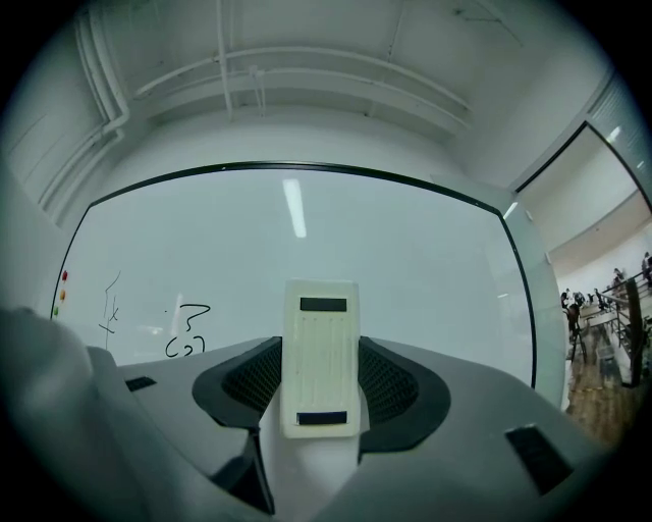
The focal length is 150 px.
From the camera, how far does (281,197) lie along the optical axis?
172mm

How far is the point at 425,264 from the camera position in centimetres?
15.3

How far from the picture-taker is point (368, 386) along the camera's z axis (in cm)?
7.1

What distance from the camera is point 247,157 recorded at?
2.304 feet

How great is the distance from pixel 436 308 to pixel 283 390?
157 mm

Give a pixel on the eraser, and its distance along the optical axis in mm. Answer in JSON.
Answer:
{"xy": [321, 358], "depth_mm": 86}

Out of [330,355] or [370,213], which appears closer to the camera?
[330,355]

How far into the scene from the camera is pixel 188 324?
0.358 ft

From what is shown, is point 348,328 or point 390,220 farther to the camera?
point 390,220

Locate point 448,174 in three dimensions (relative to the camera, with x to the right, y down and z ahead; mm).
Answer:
(1052, -722, 983)

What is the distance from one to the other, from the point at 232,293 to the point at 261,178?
0.150m

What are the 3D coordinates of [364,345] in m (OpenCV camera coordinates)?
(0.024, 0.051, 0.083)

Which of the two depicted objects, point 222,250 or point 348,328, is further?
point 222,250

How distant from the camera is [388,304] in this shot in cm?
13.3

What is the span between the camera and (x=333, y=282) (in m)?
0.104

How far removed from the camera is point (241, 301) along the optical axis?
124 millimetres

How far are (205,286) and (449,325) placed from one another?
0.252 meters

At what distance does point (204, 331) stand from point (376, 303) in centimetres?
15.9
